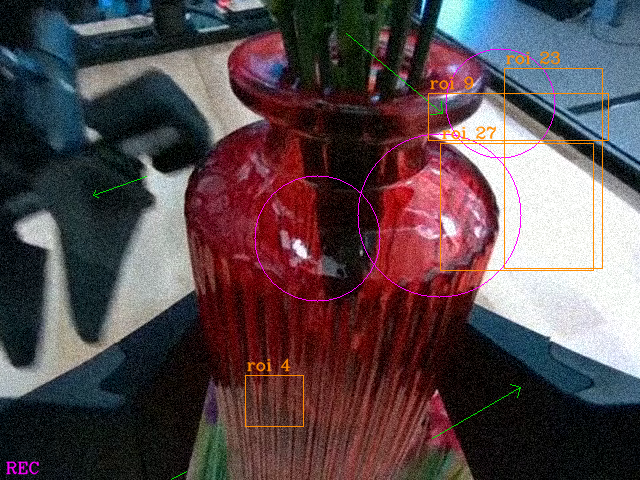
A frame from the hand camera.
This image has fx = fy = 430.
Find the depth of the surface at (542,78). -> 238.6 centimetres
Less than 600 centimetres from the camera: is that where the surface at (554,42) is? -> Yes
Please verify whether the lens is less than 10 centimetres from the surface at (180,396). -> Yes
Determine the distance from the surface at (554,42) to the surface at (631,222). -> 280.5 centimetres
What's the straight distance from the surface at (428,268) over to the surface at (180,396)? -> 4.7 centimetres
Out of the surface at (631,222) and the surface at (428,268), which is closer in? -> The surface at (428,268)
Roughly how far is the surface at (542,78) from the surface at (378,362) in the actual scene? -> 274.5 centimetres
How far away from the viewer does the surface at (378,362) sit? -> 6.7 centimetres
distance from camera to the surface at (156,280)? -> 35.5 centimetres
